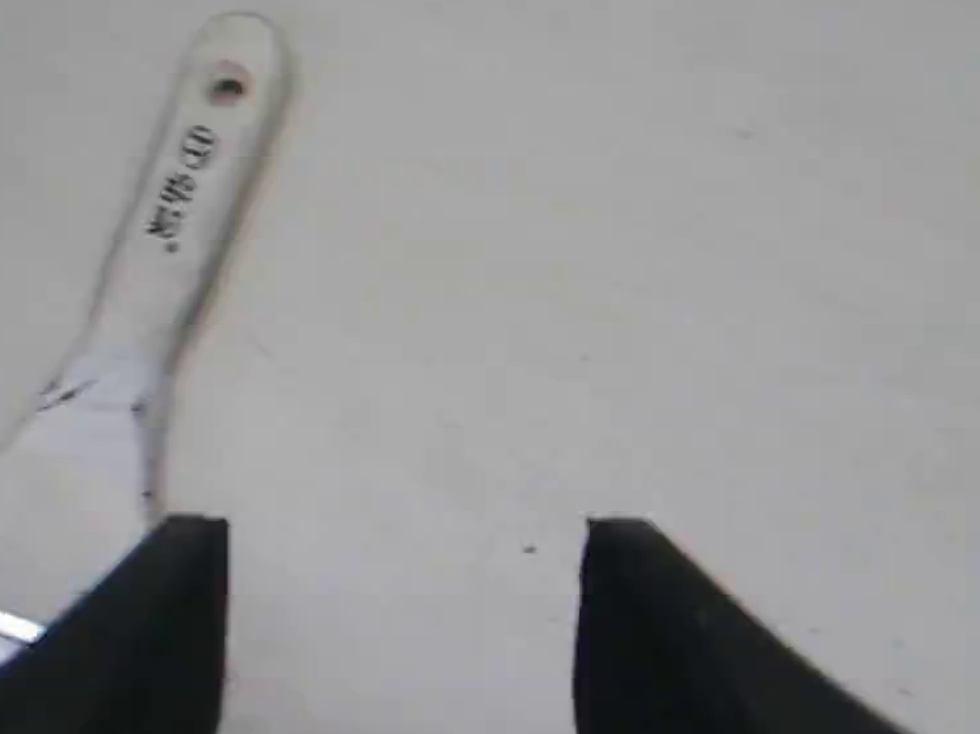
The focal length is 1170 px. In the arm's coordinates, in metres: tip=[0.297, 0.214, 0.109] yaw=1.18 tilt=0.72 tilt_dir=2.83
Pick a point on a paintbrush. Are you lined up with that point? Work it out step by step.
Paintbrush: at (120, 337)
Spot straight below the gripper: (436, 687)
Error right in the picture ≈ -0.078 m
Error up in the picture ≈ 0.082 m
Picture right, in the arm's axes = (cos(yaw), sin(yaw)) = (cos(1.18), sin(1.18)) = (0.381, 0.925)
Picture up, in the arm's axes = (-sin(yaw), cos(yaw)) = (-0.925, 0.381)
Move = error right × picture right + error up × picture up = -0.078 × (0.381, 0.925) + 0.082 × (-0.925, 0.381) = (-0.106, -0.041) m
New position = tip + move = (0.297, 0.214) + (-0.106, -0.041) = (0.191, 0.173) m
Distance to move = √((-0.106)² + (-0.041)²) = 0.114 m
Lined up (within 0.02 m)? 0.114 ≥ 0.02, so no
